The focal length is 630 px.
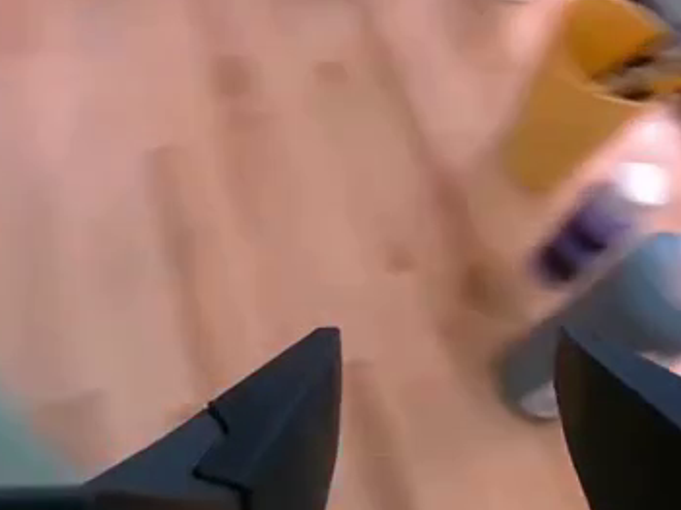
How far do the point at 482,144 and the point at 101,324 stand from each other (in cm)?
25.9

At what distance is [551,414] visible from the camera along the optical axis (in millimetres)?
322

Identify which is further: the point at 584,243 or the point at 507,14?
the point at 507,14

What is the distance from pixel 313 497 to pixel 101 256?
290mm

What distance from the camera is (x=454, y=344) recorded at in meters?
0.35

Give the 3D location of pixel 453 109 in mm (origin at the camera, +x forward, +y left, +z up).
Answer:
(434, -79, 101)

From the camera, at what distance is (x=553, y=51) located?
1.066 ft

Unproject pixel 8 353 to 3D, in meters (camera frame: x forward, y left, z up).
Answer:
(0.318, 0.158, -0.047)

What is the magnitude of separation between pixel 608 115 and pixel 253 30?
0.801ft

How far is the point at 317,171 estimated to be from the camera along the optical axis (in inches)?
15.47

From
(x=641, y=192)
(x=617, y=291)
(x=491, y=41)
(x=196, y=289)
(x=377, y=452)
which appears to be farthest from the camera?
(x=491, y=41)

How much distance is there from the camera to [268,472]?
6.7cm

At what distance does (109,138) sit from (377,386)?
21.1 centimetres

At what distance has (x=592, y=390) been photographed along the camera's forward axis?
8.7cm

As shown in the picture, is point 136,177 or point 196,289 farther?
point 136,177

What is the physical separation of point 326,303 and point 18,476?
165mm

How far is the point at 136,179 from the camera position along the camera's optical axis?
372 millimetres

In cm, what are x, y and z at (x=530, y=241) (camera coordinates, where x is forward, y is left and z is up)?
(39.4, -12.2, 0.9)

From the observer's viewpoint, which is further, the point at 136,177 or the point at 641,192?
the point at 136,177

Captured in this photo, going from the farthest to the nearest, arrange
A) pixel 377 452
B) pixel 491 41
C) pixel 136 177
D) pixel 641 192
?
1. pixel 491 41
2. pixel 136 177
3. pixel 377 452
4. pixel 641 192

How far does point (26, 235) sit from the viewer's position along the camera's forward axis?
1.139 ft

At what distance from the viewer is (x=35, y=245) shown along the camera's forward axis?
13.58 inches

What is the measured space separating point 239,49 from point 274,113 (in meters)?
0.06
